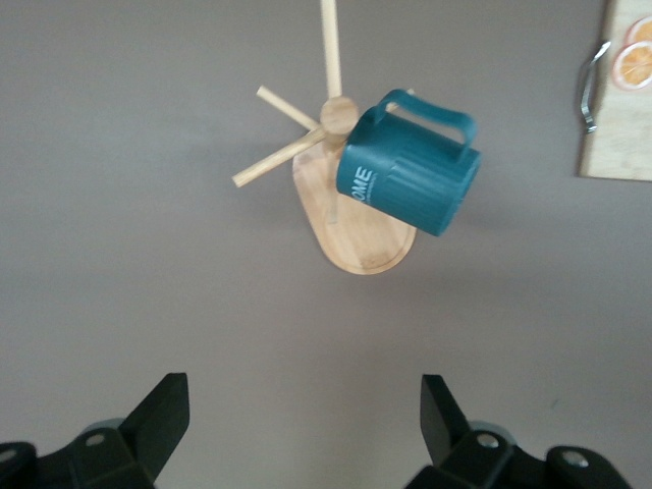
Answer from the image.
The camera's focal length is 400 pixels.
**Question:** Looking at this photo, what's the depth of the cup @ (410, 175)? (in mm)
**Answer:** Approx. 298 mm

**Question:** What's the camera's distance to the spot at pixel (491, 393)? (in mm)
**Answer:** Approx. 611 mm

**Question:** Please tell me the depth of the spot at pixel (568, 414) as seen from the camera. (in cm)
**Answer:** Approx. 61.9 cm

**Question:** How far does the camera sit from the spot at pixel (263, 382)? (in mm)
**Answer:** Approx. 604 mm

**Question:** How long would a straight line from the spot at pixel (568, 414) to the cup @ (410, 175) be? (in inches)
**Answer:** Approx. 21.7 in

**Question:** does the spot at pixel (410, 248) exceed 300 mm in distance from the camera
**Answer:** Yes

